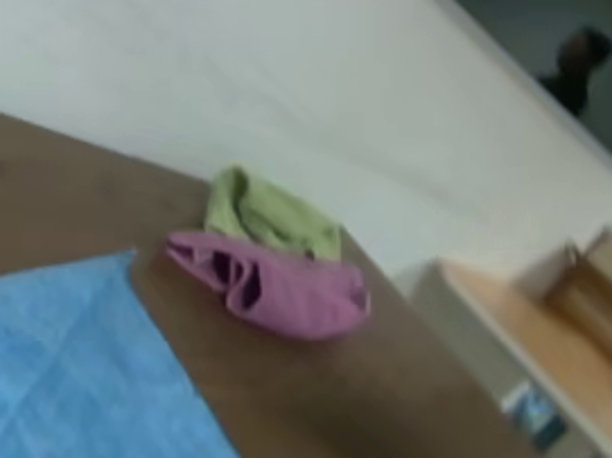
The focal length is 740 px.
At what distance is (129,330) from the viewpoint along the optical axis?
55.8cm

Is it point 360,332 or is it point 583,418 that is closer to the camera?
point 360,332

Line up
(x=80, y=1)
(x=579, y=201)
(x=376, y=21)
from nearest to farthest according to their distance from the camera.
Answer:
(x=80, y=1), (x=376, y=21), (x=579, y=201)

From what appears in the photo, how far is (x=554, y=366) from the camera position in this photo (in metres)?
1.427

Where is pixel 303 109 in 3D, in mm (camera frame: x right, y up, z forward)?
(-4, 164, 991)

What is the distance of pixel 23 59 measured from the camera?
69.4 cm

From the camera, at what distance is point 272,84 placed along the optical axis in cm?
92.3

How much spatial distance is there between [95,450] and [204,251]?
297 mm

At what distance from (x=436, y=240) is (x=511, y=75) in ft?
1.191

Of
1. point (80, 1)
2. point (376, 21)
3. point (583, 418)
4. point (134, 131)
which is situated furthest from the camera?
point (583, 418)

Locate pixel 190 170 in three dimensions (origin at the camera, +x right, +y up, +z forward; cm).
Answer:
(-14.8, 7.6, 93.2)

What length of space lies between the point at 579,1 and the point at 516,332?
629mm

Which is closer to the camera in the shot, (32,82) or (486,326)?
(32,82)

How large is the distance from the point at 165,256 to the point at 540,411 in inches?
35.07

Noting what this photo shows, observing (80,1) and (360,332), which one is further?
(360,332)

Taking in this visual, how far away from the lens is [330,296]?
0.810 m

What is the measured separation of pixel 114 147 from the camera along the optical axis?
0.831 m

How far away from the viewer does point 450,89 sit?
46.39 inches

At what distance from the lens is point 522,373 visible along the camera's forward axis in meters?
1.341

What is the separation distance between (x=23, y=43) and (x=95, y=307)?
295 millimetres

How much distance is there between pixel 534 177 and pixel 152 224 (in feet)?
3.441

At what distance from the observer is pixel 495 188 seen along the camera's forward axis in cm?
148.2

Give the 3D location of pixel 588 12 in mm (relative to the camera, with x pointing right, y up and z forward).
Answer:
(526, 406, 1355)
